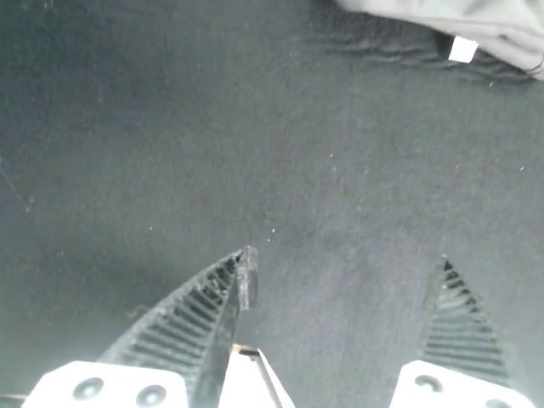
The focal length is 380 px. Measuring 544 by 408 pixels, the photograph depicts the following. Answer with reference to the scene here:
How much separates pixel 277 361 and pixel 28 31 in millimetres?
275

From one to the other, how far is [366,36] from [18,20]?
0.227 meters

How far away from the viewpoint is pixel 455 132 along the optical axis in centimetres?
26.7

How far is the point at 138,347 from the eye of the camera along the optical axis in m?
0.087

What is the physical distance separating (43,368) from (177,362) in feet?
0.785

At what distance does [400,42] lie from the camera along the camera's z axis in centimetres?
26.1

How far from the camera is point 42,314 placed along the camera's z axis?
0.262m

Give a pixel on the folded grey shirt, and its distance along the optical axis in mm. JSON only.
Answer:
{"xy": [459, 19], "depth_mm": 228}

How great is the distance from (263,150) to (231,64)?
0.060 m

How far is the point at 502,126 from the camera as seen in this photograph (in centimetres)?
26.8

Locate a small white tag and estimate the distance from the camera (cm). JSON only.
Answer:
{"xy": [461, 50], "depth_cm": 24.9}

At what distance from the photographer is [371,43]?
26.0 centimetres

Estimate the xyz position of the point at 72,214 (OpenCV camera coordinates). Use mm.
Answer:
(-130, 11, 259)

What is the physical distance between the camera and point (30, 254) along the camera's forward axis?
259 millimetres

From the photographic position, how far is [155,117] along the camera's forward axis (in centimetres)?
25.7

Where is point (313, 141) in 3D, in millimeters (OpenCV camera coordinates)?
(31, -39, 263)
